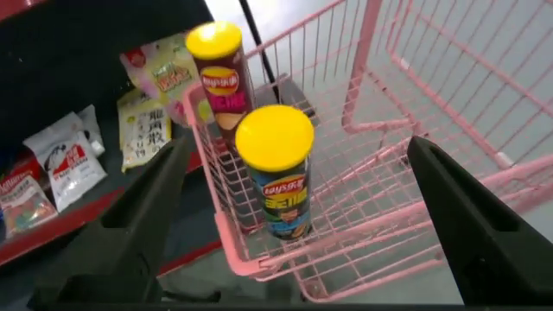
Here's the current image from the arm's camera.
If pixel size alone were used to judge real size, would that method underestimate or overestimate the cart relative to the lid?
Underestimate.

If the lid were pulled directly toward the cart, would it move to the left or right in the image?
Right.

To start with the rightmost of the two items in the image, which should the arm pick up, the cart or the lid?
The cart.

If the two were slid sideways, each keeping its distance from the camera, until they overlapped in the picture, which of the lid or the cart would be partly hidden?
The cart.

